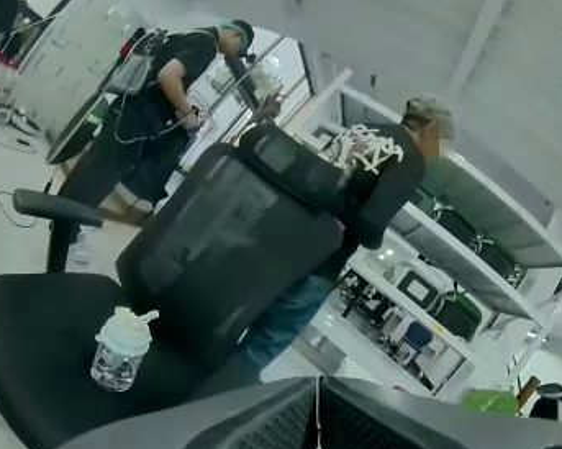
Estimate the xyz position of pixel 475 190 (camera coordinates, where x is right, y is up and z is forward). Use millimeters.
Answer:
(1228, 249, 1304)

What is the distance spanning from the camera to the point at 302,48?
232.91 inches

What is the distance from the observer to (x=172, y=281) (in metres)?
0.698

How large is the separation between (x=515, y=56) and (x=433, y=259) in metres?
1.745

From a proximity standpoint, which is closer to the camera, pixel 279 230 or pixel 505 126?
pixel 279 230

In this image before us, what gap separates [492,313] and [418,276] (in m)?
0.947

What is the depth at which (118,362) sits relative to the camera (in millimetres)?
409

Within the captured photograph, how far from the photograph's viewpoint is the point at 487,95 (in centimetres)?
168.2

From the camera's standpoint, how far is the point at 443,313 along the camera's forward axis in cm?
121.6

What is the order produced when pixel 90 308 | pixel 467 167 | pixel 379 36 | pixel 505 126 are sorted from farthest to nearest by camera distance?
1. pixel 379 36
2. pixel 505 126
3. pixel 467 167
4. pixel 90 308

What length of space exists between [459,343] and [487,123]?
2133 millimetres

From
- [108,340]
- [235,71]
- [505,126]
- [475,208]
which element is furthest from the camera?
[235,71]

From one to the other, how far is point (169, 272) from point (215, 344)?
24.8 cm

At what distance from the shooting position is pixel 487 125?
6.214 feet

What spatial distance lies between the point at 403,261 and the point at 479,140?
1866mm

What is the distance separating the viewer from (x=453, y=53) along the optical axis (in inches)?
63.80

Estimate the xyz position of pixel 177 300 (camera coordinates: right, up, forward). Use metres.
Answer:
(-0.304, -0.214, 0.684)

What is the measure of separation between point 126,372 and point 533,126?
297.0 centimetres

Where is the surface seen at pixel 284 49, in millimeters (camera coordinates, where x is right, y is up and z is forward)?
(-24, 4432, 5754)

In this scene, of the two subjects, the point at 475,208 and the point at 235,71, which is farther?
the point at 235,71

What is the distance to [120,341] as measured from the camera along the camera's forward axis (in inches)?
15.89

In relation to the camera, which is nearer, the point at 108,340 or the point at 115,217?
the point at 108,340

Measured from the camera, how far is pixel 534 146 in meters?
1.587
